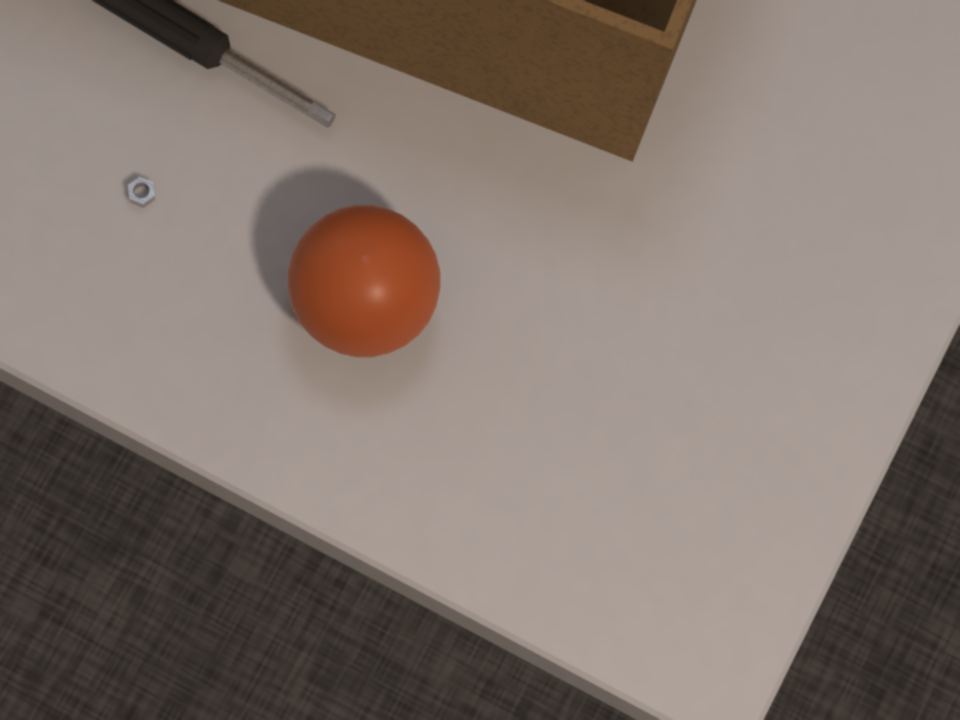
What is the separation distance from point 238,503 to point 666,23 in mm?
252

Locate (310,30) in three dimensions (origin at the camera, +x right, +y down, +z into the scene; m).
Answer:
(-0.066, -0.128, 1.030)

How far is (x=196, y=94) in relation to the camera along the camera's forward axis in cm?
102.7

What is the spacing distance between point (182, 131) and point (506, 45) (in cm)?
13.9

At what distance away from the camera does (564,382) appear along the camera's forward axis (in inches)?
39.65

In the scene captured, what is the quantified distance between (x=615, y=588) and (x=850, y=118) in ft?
0.691

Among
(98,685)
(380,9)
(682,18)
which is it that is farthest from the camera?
(98,685)

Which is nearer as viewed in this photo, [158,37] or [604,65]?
[604,65]

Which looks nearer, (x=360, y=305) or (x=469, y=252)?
(x=360, y=305)

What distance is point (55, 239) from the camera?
1.009 m

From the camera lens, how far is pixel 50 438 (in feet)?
6.236

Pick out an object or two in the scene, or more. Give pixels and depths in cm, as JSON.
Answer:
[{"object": "nut", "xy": [137, 184], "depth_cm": 101.3}]

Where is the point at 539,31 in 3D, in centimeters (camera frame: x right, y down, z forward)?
(2.1, -11.7, 94.5)

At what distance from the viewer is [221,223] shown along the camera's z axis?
1015 millimetres

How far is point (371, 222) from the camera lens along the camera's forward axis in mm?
964

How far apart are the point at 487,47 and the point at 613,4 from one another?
0.284 ft

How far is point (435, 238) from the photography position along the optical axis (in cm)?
101.8

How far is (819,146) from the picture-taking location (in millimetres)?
1037
